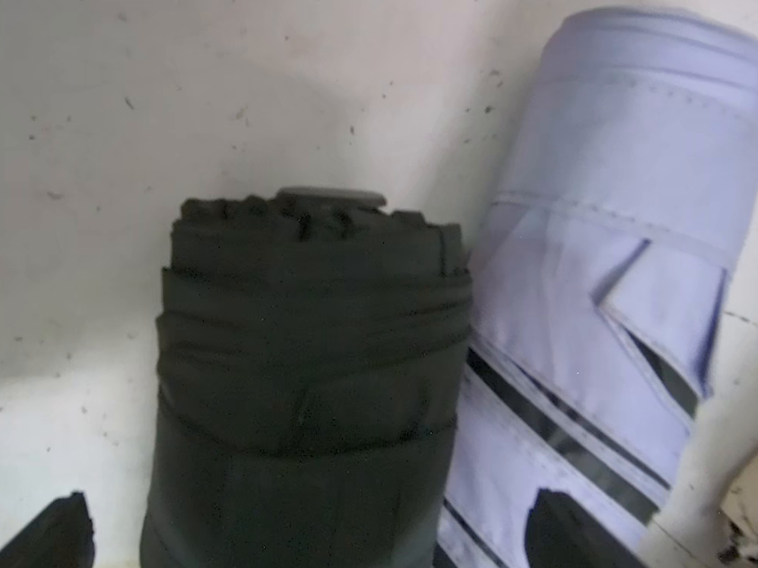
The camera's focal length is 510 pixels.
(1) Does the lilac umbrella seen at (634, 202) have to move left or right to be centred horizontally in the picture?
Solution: Left.
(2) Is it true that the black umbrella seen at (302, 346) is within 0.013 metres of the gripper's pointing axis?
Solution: No.
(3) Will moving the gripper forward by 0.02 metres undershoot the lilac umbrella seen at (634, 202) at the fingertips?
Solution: Yes.
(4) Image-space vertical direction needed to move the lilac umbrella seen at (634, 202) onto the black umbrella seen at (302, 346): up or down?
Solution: Down.
